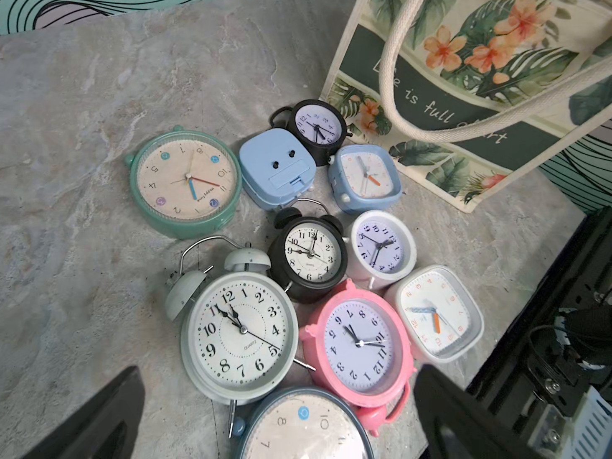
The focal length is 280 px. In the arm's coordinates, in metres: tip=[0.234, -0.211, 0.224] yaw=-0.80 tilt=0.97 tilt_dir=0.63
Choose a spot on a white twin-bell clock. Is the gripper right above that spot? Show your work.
White twin-bell clock: pixel (239, 335)
Going straight down, the gripper lands at: (237, 373)
Gap right in the picture ≈ 0.000 m
Gap up in the picture ≈ 0.028 m
Picture right, in the arm's axes = (cos(yaw), sin(yaw)) = (cos(-0.80), sin(-0.80)) = (0.697, -0.717)
Picture up, in the arm's axes = (-sin(yaw), cos(yaw)) = (0.717, 0.697)
Move = gap right * picture right + gap up * picture up = 0.000 * (0.697, -0.717) + 0.028 * (0.717, 0.697) = (0.020, 0.020) m
New position = tip + move = (0.234, -0.211) + (0.020, 0.020) = (0.254, -0.191) m
Distance to move = sqrt(0.020^2 + 0.020^2) = 0.028 m
Lined up (within 0.02 m)? 0.028 >= 0.02, so no
